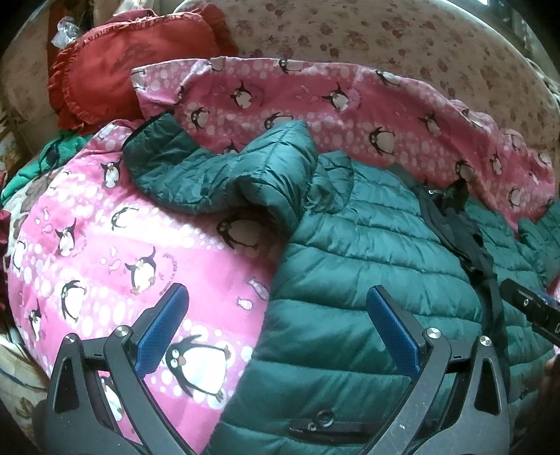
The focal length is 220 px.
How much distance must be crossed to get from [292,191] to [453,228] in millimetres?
231

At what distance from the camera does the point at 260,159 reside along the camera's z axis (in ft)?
0.596

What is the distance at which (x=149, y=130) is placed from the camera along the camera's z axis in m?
0.286

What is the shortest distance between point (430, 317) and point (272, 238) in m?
0.171

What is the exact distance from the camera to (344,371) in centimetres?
11.6

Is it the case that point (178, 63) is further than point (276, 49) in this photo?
No

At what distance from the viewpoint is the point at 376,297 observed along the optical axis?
9.9cm

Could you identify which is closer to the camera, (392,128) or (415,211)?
(415,211)

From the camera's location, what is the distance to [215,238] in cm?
21.8

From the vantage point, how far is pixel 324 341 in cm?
12.4

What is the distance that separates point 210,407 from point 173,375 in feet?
0.125

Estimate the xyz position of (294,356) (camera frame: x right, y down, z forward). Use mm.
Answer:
(11, 81, 121)

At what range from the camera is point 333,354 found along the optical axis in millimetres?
120

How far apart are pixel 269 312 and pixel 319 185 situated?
0.127m

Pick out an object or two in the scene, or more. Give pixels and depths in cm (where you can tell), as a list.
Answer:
- blanket [104, 245]: 21.6 cm
- red frilled cushion [116, 77]

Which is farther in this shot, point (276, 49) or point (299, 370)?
point (276, 49)

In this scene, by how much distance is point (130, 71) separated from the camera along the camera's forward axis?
25.2 centimetres

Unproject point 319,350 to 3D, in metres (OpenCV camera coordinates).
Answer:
(0.027, 0.078, 0.121)
